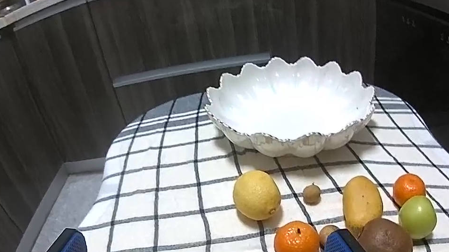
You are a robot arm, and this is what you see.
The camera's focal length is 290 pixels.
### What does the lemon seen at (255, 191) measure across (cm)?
5.3 centimeters

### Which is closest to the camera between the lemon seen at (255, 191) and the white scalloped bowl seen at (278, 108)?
the lemon

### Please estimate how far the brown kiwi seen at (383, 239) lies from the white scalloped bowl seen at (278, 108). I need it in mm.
355 millimeters

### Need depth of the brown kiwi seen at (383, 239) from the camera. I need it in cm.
22.4 centimeters

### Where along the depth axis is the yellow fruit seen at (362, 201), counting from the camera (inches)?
11.3 inches

